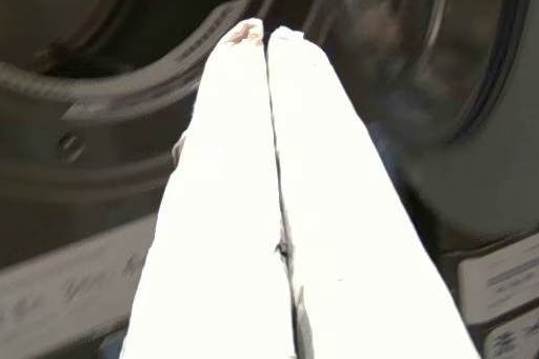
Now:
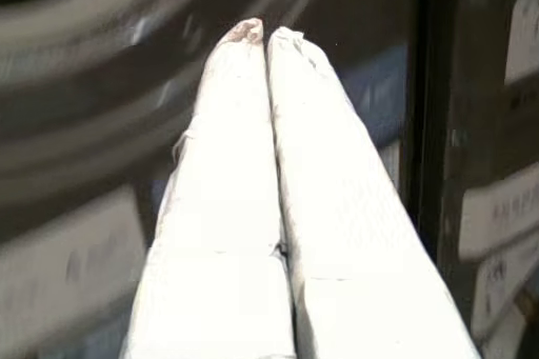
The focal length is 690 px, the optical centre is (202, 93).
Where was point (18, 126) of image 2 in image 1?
[97, 152]
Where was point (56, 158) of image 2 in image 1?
[123, 177]
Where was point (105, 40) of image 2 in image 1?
[160, 97]
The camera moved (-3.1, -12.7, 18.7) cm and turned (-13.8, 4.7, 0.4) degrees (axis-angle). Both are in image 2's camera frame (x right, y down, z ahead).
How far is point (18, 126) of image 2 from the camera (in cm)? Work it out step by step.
Same point in image 1: (97, 152)
Lens distortion: small
Without the rotation = (97, 152) rotated by (13.8, -4.7, -0.4) degrees = (37, -15)
Parallax in y = -15 - 126 = -141 px
Pixels from centre = -15 - 93 = -108 px
Depth = (focal length · move down - pixels from centre · move ahead) / parallax = (690 · (-12.7) - (-108) · 18.7) / (-141) = (-8763 - (-2019.6)) / (-141) = -6743.4 / (-141) = 47.8 cm
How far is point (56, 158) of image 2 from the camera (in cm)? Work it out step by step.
Same point in image 1: (123, 177)
Lens distortion: small
Without the rotation = (123, 177) rotated by (13.8, -4.7, -0.4) degrees = (65, 11)
Parallax in y = 11 - 158 = -147 px
Pixels from centre = 11 - 93 = -82 px
Depth = (focal length · move down - pixels from centre · move ahead) / parallax = (690 · (-12.7) - (-82) · 18.7) / (-147) = (-8763 - (-1533.4)) / (-147) = -7229.6 / (-147) = 49.2 cm
